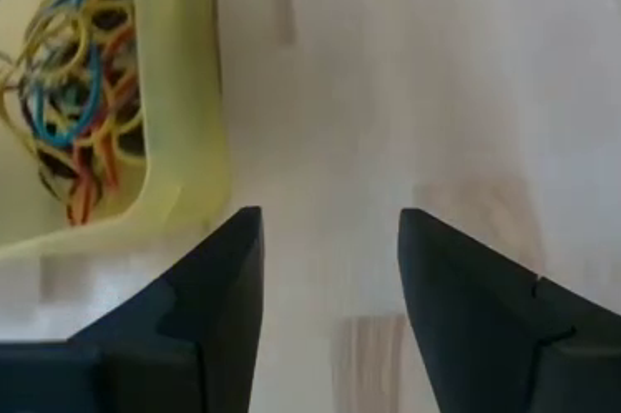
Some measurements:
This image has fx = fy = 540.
> Determine whether the yellow bin at (4, 223) is within 300 millimetres of the end-effector fingertips.
A. No
B. Yes
B. Yes
